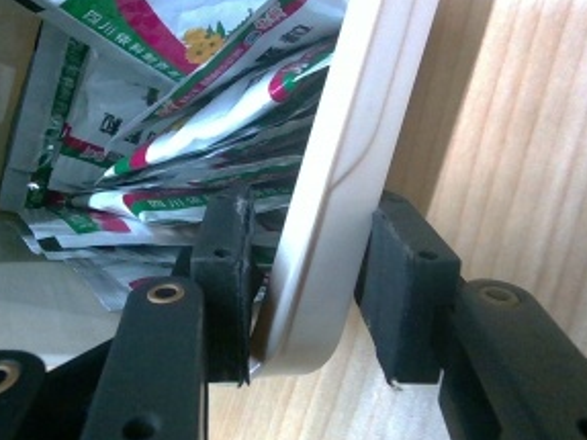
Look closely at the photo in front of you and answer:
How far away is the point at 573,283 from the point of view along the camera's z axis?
0.337 feet

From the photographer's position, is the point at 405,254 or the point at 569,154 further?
the point at 569,154

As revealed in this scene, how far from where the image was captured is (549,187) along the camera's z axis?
0.360 ft

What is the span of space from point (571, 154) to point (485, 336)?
67mm

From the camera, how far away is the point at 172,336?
0.060 metres

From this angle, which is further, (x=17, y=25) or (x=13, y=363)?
(x=17, y=25)

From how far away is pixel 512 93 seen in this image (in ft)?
0.394

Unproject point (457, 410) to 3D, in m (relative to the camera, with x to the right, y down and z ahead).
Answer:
(0.025, 0.029, 0.070)

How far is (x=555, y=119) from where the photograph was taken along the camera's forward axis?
0.111m

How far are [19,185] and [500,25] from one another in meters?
0.162

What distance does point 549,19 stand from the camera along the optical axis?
0.117 meters

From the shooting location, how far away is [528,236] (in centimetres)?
11.1

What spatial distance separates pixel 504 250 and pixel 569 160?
26mm

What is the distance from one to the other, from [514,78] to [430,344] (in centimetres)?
8.2

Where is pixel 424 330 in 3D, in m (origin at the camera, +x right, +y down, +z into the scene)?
(0.021, 0.018, 0.074)

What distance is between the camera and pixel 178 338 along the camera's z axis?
60mm

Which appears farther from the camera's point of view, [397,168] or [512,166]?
[397,168]

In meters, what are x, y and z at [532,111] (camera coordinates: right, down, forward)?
(0.060, -0.028, 0.116)

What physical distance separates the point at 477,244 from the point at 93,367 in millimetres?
97

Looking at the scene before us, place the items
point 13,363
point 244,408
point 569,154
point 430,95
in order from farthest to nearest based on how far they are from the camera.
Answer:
point 244,408 > point 430,95 > point 569,154 > point 13,363

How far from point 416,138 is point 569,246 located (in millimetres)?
53

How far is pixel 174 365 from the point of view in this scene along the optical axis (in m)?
0.056

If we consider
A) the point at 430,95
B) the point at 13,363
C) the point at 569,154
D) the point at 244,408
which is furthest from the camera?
the point at 244,408
